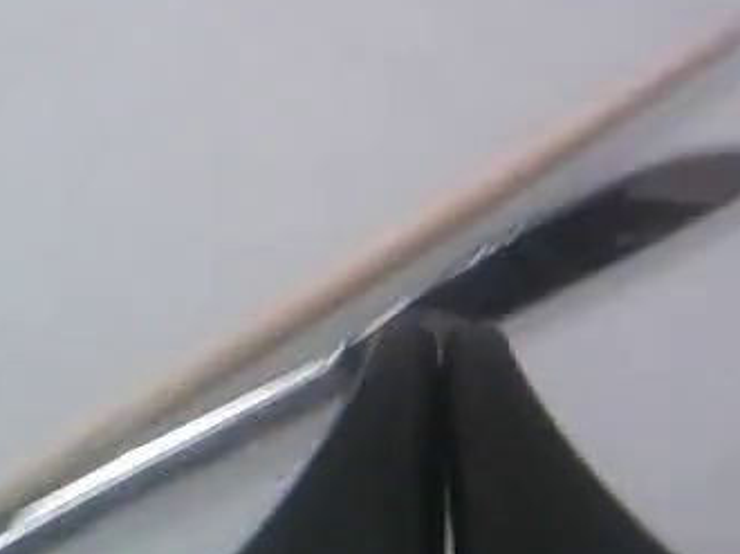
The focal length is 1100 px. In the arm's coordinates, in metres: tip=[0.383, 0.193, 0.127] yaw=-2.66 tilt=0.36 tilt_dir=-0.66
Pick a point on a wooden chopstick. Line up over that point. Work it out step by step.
Wooden chopstick: at (330, 285)
Spot straight below the gripper: (504, 310)
Gap right in the picture ≈ -0.039 m
Gap up in the picture ≈ 0.005 m
Picture right, in the arm's axes = (cos(yaw), sin(yaw)) = (cos(-2.66), sin(-2.66)) = (-0.886, -0.463)
Picture up, in the arm's axes = (-sin(yaw), cos(yaw)) = (0.463, -0.886)
Move = gap right × picture right + gap up × picture up = -0.039 × (-0.886, -0.463) + 0.005 × (0.463, -0.886) = (0.037, 0.014) m
Target = tip + move = (0.383, 0.193) + (0.037, 0.014) = (0.420, 0.207) m
Distance to move = √(0.037² + 0.014²) = 0.040 m
Already lined up (within 0.02 m)? 0.040 ≥ 0.02, so no
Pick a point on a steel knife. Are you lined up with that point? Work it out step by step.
Steel knife: at (588, 243)
Spot straight below the gripper: (504, 310)
Gap right in the picture ≈ 0.019 m
Gap up in the picture ≈ 0.016 m
Picture right, in the arm's axes = (cos(yaw), sin(yaw)) = (cos(-2.66), sin(-2.66)) = (-0.886, -0.463)
Picture up, in the arm's axes = (-sin(yaw), cos(yaw)) = (0.463, -0.886)
Move = gap right × picture right + gap up × picture up = 0.019 × (-0.886, -0.463) + 0.016 × (0.463, -0.886) = (-0.009, -0.023) m
Target = tip + move = (0.383, 0.193) + (-0.009, -0.023) = (0.374, 0.170) m
Distance to move = √((-0.009)² + (-0.023)²) = 0.025 m
Lined up (within 0.02 m)? 0.025 ≥ 0.02, so no
